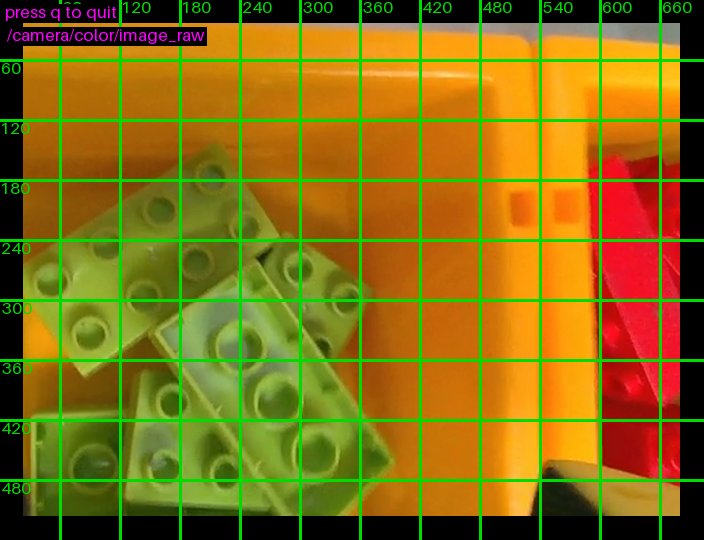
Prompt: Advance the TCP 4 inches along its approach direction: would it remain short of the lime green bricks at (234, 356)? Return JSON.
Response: {"estimate": false}

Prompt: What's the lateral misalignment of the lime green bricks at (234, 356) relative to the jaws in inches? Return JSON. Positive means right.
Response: {"right_in": -0.4}

